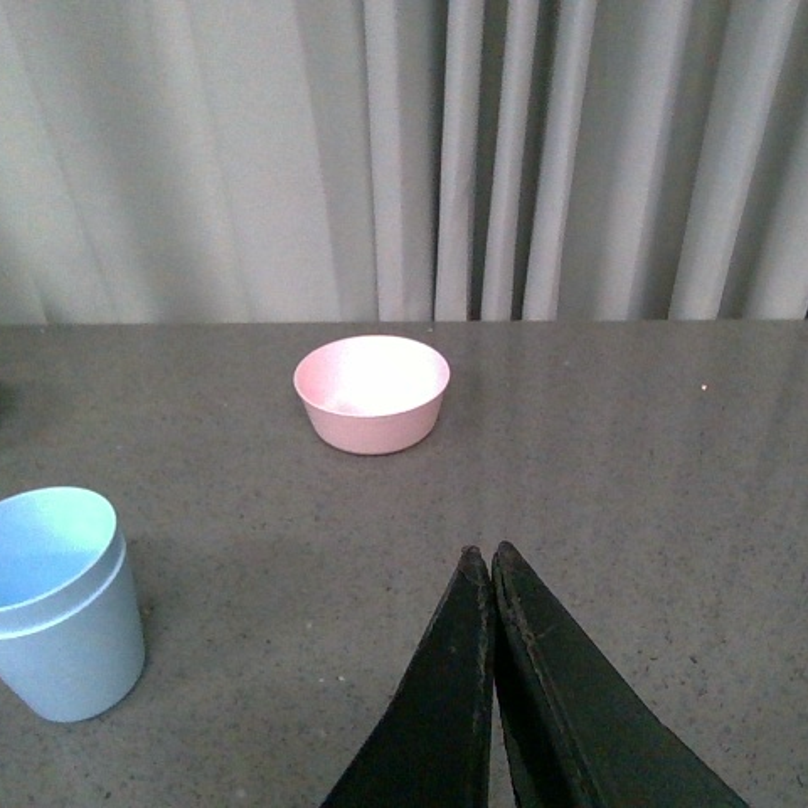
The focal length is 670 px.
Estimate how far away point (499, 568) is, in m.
0.09
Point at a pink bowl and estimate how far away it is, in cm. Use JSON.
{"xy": [371, 391], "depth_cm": 56.8}
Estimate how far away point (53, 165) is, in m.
0.61
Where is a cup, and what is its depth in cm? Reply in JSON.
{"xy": [31, 579], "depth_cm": 33.6}
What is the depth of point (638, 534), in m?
0.43
